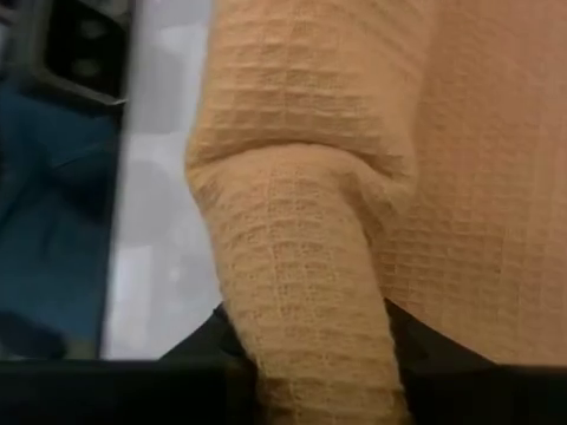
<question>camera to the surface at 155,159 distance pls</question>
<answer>I'd estimate 16.7 centimeters.</answer>
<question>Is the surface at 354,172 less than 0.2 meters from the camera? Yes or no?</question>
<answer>yes</answer>
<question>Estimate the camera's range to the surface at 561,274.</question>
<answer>Somewhere near 12.1 centimeters.</answer>
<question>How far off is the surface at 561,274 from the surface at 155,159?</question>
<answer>Straight line: 15.6 centimeters.</answer>
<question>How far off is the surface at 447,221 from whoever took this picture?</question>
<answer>The depth is 12.6 centimeters.</answer>
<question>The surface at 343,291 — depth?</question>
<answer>Its depth is about 7.6 centimeters.</answer>
